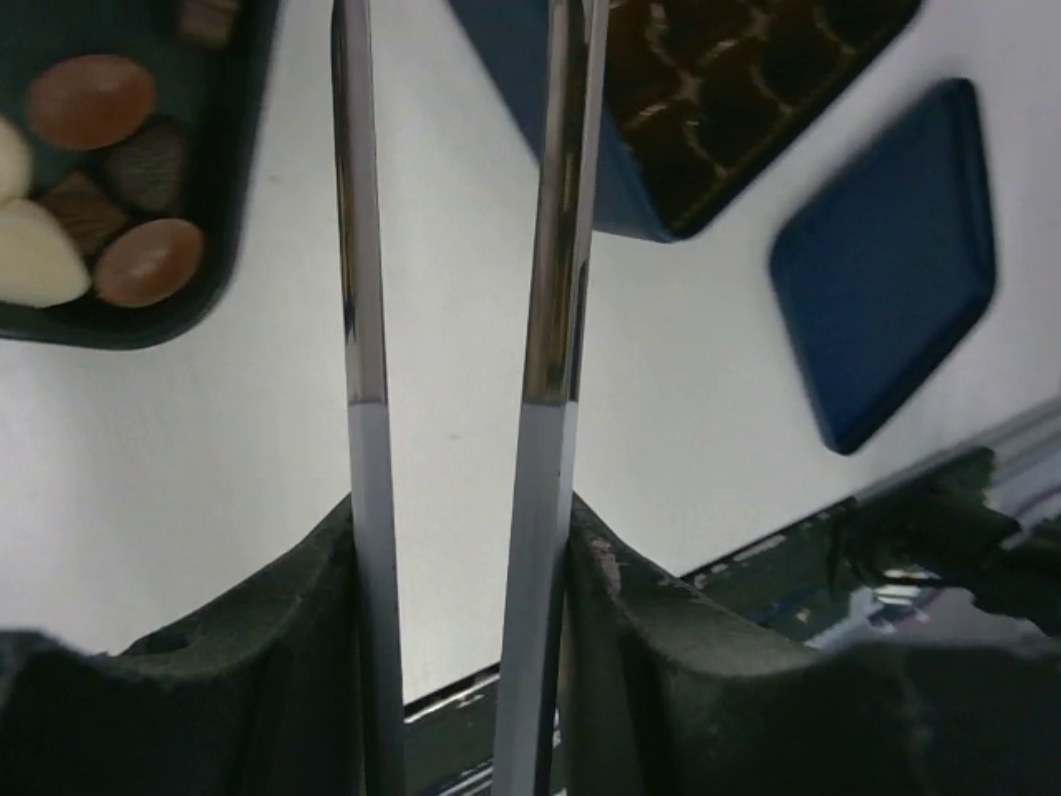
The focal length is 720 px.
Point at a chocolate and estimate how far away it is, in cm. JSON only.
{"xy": [92, 95], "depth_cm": 21.2}
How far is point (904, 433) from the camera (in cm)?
53.3
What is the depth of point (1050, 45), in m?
0.47
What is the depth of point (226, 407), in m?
0.28
